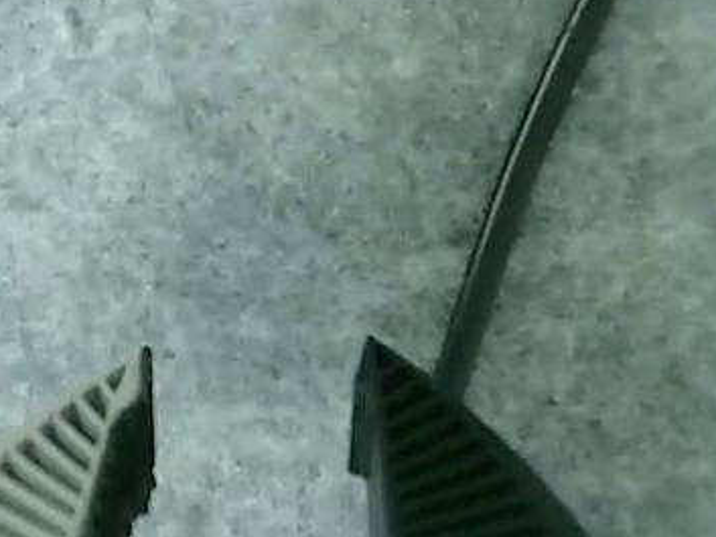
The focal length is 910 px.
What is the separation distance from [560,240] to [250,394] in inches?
2.15

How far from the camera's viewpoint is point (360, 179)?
0.472ft

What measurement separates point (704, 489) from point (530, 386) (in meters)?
0.032

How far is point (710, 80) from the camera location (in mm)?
148

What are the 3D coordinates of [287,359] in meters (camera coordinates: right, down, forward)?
(-0.011, 0.015, 0.146)

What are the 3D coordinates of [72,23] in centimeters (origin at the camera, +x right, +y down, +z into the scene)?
(-4.4, -3.8, 13.6)

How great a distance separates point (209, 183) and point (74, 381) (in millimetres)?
38

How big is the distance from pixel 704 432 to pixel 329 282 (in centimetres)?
6.4

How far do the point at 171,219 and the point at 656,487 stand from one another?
0.088 metres

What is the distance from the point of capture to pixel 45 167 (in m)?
0.138

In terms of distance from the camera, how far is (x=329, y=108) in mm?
142

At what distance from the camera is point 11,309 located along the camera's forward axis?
5.51 inches

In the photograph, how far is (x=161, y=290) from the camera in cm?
14.2

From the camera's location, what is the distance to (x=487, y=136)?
145mm

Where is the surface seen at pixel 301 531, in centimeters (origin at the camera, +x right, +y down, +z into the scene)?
(-0.9, 4.2, 14.8)

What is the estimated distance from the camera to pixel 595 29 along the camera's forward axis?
0.143 meters

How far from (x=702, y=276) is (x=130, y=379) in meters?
0.091

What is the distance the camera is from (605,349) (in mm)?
151
